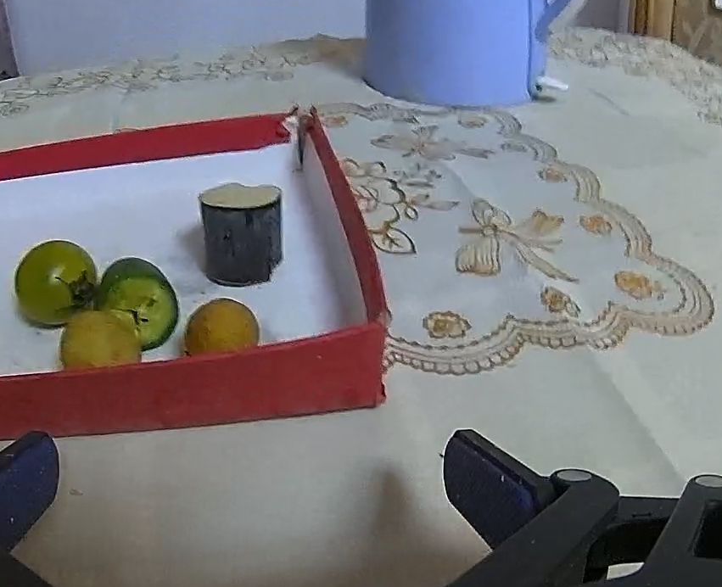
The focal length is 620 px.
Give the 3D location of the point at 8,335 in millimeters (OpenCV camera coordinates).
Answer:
(-144, 18, 232)

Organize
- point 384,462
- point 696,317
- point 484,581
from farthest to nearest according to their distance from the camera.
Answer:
1. point 696,317
2. point 384,462
3. point 484,581

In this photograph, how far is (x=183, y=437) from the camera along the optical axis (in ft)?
0.641

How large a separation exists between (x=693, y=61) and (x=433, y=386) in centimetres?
67.3

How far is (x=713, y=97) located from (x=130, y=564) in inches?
24.56

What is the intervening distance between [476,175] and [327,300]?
0.150 meters

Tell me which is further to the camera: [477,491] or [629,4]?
[629,4]

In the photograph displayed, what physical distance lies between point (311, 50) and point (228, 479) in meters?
0.513

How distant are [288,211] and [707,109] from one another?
16.83 inches

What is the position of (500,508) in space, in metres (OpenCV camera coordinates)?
(0.027, 0.039, 0.111)

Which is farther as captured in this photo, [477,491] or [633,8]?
[633,8]

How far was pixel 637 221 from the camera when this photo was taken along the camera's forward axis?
0.325 m

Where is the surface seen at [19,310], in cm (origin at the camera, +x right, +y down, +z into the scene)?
(-14.6, 0.8, 24.6)

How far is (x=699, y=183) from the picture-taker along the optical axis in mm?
370

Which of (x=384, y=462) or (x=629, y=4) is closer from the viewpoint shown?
(x=384, y=462)

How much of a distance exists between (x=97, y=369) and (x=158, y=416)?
0.088 feet

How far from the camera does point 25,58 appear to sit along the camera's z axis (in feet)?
3.851

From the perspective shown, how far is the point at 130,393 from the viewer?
0.181 meters

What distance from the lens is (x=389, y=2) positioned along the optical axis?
18.09 inches

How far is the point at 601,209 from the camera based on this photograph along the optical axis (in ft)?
1.092

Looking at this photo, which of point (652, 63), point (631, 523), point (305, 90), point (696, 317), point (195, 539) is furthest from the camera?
point (652, 63)

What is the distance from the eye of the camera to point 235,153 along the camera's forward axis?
340 millimetres

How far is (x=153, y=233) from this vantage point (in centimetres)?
29.8
